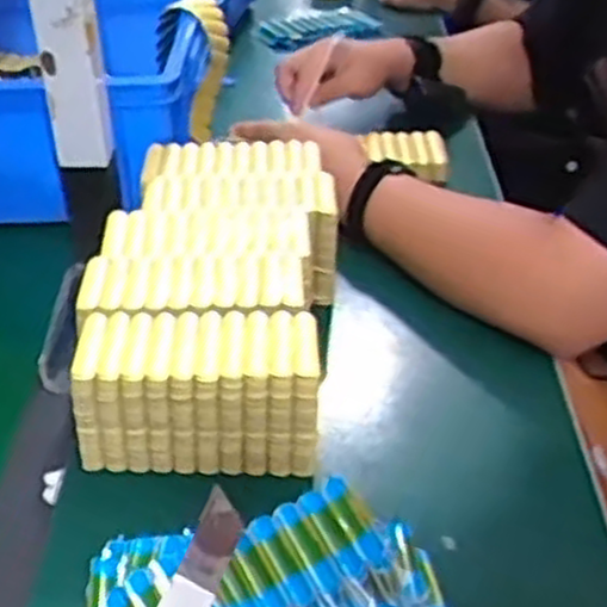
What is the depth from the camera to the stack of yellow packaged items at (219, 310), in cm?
71.8
